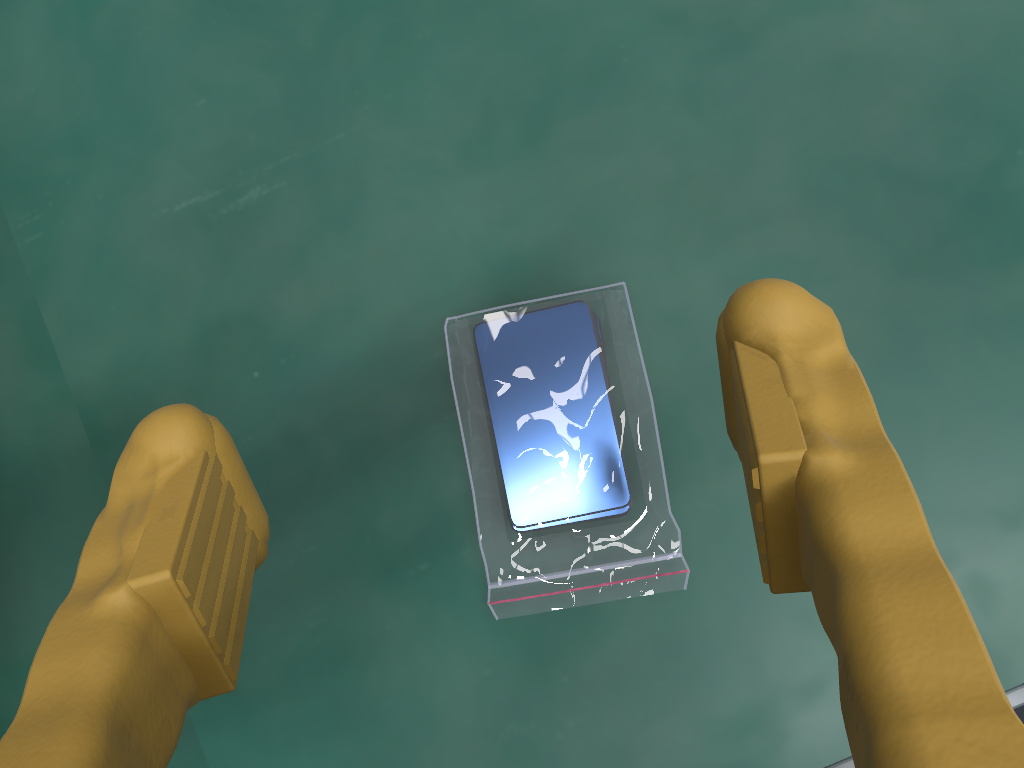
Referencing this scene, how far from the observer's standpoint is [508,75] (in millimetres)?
250

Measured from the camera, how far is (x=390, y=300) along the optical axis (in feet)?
0.81

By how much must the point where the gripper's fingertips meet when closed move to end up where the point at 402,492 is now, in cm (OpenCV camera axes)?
(-2.6, 2.4, 10.5)

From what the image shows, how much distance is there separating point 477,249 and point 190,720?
15.8 cm

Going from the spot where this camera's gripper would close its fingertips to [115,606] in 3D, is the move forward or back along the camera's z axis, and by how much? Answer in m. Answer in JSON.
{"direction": "back", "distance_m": 0.036}

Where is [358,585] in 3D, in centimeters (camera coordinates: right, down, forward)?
(-4.3, 5.7, 23.9)

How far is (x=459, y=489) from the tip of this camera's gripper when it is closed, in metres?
0.11

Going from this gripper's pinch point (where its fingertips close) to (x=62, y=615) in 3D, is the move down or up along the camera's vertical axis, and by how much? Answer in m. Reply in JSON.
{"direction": "down", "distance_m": 0.021}

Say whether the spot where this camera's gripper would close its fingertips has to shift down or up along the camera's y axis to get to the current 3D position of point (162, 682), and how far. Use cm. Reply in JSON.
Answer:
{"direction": "down", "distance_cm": 2.9}

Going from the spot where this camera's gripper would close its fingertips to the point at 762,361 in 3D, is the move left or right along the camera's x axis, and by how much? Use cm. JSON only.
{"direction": "right", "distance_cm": 3.8}

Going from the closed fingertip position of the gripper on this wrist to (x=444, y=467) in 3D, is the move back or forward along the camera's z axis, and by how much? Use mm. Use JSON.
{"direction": "forward", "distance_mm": 104}

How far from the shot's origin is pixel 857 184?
0.770 ft

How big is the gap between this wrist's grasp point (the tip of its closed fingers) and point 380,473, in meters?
0.11

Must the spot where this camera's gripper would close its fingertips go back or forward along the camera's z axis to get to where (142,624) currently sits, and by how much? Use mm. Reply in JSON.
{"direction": "back", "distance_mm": 35}

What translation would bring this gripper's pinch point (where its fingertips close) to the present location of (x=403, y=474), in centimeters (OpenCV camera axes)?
(-2.6, 1.9, 10.5)

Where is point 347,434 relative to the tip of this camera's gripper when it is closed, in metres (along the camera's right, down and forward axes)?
(-0.042, 0.008, 0.108)

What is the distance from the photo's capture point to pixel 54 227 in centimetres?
26.2

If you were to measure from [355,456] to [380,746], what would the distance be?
8.0cm

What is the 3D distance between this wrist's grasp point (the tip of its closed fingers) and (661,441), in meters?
0.11

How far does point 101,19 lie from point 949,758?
0.30m
